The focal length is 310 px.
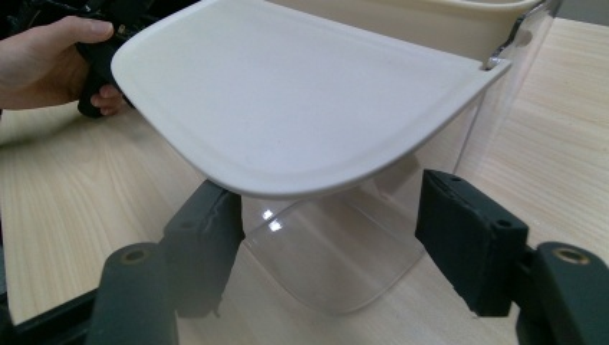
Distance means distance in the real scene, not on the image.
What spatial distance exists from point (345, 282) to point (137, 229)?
0.510 feet

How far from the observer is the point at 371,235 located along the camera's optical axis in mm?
204

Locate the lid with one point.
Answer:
[302, 101]

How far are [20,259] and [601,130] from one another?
1.474 ft

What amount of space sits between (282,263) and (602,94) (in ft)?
1.051

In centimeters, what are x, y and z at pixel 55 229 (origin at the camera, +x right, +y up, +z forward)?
(-19.0, -4.4, 23.7)

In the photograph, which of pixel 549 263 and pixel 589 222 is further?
pixel 589 222

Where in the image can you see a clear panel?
[338, 265]

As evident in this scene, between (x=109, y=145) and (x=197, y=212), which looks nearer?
(x=197, y=212)

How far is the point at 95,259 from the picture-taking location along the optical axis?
21.4 cm

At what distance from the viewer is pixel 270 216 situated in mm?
223

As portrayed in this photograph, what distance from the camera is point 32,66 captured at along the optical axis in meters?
0.261

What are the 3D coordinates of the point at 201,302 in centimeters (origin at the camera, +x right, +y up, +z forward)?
(-2.5, -3.1, 7.5)

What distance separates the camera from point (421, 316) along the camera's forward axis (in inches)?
6.51

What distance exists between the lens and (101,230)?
0.231 meters

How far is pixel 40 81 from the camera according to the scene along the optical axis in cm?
29.2

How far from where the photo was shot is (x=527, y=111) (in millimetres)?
274

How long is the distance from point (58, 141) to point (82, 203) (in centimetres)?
11.6

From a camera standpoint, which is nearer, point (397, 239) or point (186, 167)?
point (397, 239)
